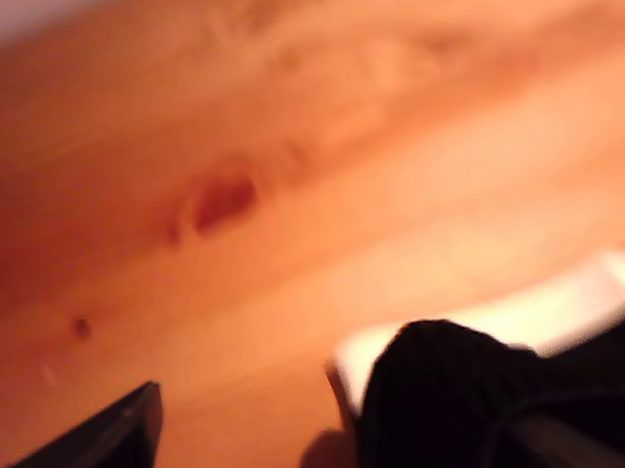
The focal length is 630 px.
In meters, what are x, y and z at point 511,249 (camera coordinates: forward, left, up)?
(0.284, -0.089, -0.007)

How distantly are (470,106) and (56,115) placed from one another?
26.5 centimetres

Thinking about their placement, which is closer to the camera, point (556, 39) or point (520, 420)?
point (520, 420)

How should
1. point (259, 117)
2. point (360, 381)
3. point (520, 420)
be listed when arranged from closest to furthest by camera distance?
point (520, 420) < point (360, 381) < point (259, 117)

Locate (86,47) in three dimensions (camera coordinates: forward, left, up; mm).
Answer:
(451, 160, 132)

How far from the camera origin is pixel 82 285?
0.33m

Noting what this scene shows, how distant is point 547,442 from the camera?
99 millimetres

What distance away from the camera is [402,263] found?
29.4 cm

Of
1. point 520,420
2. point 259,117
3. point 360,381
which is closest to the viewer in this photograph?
point 520,420

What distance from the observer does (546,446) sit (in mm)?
98

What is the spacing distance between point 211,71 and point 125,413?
1.062 feet

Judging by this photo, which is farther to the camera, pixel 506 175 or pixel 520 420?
pixel 506 175

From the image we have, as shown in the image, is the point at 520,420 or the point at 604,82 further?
the point at 604,82

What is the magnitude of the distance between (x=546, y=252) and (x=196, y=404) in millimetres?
170

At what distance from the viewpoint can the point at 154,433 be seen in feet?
0.41

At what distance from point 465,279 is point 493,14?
0.577 feet

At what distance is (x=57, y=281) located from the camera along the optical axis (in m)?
0.34

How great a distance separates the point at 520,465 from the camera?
10.5cm

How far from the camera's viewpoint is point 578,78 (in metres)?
0.33

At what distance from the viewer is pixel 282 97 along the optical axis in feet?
1.23

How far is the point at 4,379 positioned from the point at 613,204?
0.30 metres

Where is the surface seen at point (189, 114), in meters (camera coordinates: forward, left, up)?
(0.387, 0.075, 0.073)

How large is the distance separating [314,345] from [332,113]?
0.466 feet
